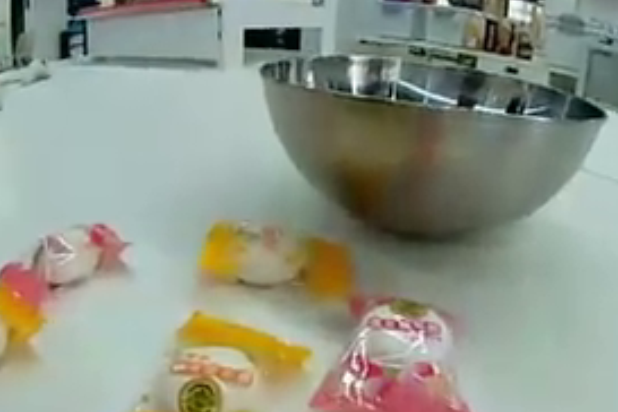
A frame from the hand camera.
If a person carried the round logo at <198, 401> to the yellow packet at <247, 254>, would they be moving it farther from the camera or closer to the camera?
Farther
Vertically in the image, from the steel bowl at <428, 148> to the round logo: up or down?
Down
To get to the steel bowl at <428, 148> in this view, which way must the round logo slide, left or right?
Right
